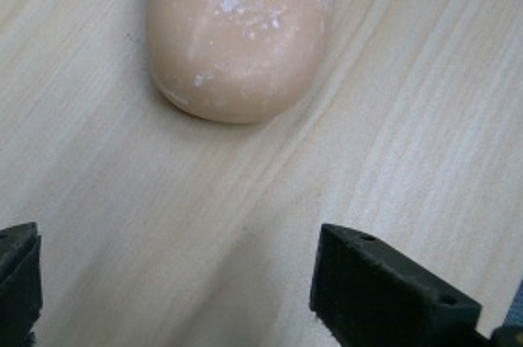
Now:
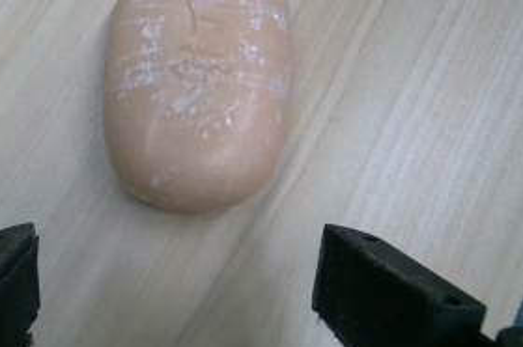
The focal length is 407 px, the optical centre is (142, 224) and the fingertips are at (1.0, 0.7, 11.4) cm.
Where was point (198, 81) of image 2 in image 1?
out of view
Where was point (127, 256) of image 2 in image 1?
[158, 166]
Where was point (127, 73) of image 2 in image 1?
out of view
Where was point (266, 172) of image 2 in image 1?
[306, 81]
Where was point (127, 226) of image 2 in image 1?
[161, 137]
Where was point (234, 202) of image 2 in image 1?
[273, 110]
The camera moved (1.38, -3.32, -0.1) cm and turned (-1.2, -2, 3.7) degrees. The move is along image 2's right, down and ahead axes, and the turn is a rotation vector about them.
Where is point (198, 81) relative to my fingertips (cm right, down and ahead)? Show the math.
In image 1: out of view, so can't triangulate
Depth by eye ≈ 11.4 cm
Right of the camera = (x − centre x) × depth ÷ focal length = (198 − 142) × 11.4 ÷ 407 = 1.6 cm
Down from the camera = (y − centre y) × depth ÷ focal length = (81 − 224) × 11.4 ÷ 407 = -4.0 cm
From the fingertips = (right, down, depth) − fingertips = (1.6, -4.0, 11.4) − (1.0, 0.7, 11.4) = (0.6, -4.7, 0.0) cm
Between the fingers? no
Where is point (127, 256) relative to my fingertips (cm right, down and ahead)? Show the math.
In image 1: (158, 166)
Lens distortion: small
With the camera's turn undone = (158, 166) rotated by (1.2, 2, -3.7) degrees = (168, 156)
Parallax in y = 156 − 256 = -100 px
Pixels from centre = 156 − 224 = -68 px
Depth = (focal length × move down − pixels from centre × move ahead) ÷ parallax = (407 × (-3.32) − (-68) × (-0.1)) ÷ (-100) = (-1351.24 − 6.8) ÷ (-100) = -1358.04 ÷ (-100) = 13.6 cm
Right of the camera = (x − centre x) × depth ÷ focal length = (127 − 142) × 13.6 ÷ 407 = -0.5 cm
Down from the camera = (y − centre y) × depth ÷ focal length = (256 − 224) × 13.6 ÷ 407 = 1.1 cm
From the fingertips = (right, down, depth) − fingertips = (-0.5, 1.1, 13.6) − (1.0, 0.7, 11.4) = (-1.5, 0.4, 2.2) cm
Between the fingers? no
